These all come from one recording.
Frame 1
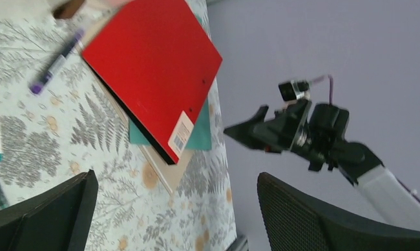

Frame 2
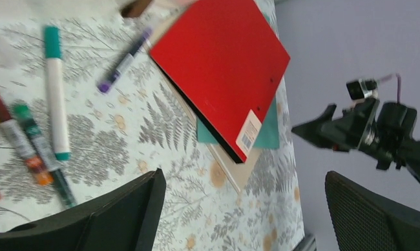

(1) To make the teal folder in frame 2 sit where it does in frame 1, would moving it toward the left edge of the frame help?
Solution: yes
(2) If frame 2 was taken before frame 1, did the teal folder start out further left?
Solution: no
